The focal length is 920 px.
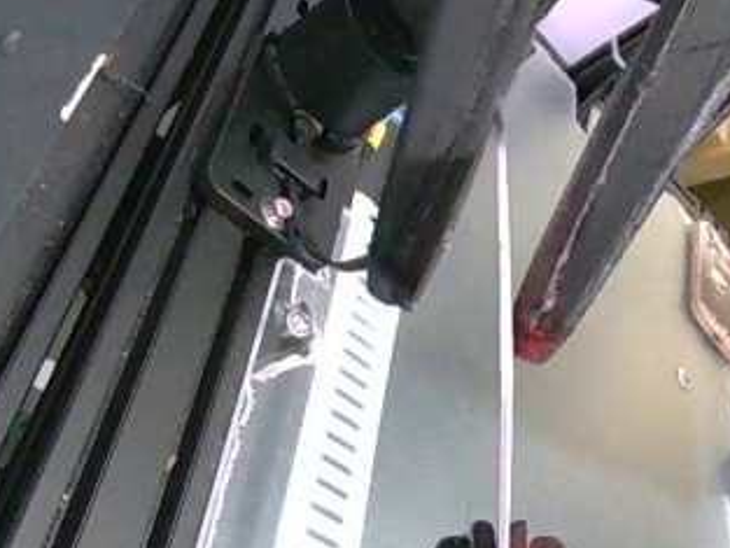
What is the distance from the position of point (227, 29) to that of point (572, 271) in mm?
396

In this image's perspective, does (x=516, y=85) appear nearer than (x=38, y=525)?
No

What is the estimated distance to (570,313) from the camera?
0.091 metres

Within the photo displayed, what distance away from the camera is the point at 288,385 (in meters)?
0.375

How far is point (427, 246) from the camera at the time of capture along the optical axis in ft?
0.308

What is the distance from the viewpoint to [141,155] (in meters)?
0.387

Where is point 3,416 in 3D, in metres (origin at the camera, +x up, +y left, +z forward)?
(-0.043, 0.109, 0.296)

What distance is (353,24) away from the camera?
408 millimetres

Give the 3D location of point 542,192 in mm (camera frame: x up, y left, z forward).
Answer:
(57, -125, 636)

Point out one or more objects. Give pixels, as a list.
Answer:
- card (504, 306)

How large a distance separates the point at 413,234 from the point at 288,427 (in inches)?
11.11

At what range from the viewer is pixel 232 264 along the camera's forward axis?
390 mm

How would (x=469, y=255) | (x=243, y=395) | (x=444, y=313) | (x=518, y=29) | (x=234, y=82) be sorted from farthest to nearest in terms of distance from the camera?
(x=469, y=255) > (x=444, y=313) > (x=234, y=82) > (x=243, y=395) > (x=518, y=29)

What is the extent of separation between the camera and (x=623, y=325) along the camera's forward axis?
64.4cm

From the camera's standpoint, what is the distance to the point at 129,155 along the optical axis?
1.248 feet

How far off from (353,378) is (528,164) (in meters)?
0.289

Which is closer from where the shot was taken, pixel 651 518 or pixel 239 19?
pixel 239 19

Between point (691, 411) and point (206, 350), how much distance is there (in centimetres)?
43.9
